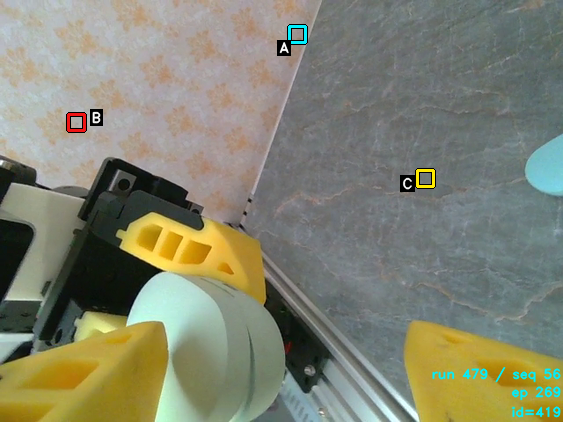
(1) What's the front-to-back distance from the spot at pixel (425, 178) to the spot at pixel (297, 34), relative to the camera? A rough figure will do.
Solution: ~13 inches
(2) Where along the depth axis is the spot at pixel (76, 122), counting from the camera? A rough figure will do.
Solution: ~22 inches
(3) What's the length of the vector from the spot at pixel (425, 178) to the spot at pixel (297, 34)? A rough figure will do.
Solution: ~19 inches
